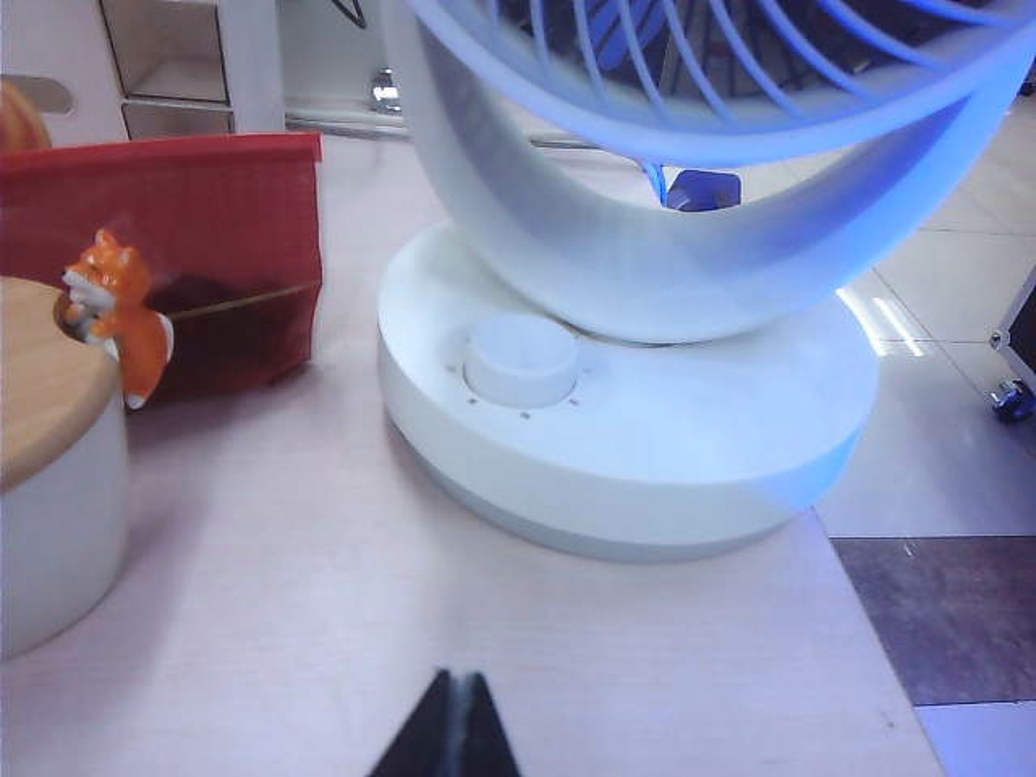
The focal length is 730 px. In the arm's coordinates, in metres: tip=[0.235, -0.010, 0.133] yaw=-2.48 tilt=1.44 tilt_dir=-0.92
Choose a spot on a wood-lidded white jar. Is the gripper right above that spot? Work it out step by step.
Wood-lidded white jar: at (57, 462)
Spot straight below the gripper: below the image
Gap right in the image ≈ -0.106 m
Gap up in the image ≈ 0.082 m
Image right, in the arm's axes = (cos(yaw), sin(yaw)) = (cos(-2.48), sin(-2.48)) = (-0.789, -0.614)
Image up, in the arm's axes = (-sin(yaw), cos(yaw)) = (0.614, -0.789)
Move = gap right × image right + gap up × image up = -0.106 × (-0.789, -0.614) + 0.082 × (0.614, -0.789) = (0.134, 0.000) m
Goal = tip + move = (0.235, -0.010) + (0.134, 0.000) = (0.369, -0.010) m
Length of the move = √(0.134² + 0.000²) = 0.134 m
Lined up (within 0.02 m)? 0.134 ≥ 0.02, so no
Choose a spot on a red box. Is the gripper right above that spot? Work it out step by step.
Red box: at (196, 243)
Spot straight below the gripper: below the image
Gap right in the image ≈ -0.117 m
Gap up in the image ≈ 0.201 m
Image right, in the arm's axes = (cos(yaw), sin(yaw)) = (cos(-2.48), sin(-2.48)) = (-0.789, -0.614)
Image up, in the arm's axes = (-sin(yaw), cos(yaw)) = (0.614, -0.789)
Move = gap right × image right + gap up × image up = -0.117 × (-0.789, -0.614) + 0.201 × (0.614, -0.789) = (0.216, -0.087) m
Goal = tip + move = (0.235, -0.010) + (0.216, -0.087) = (0.451, -0.097) m
Length of the move = √(0.216² + (-0.087)²) = 0.233 m
Lined up (within 0.02 m)? 0.233 ≥ 0.02, so no
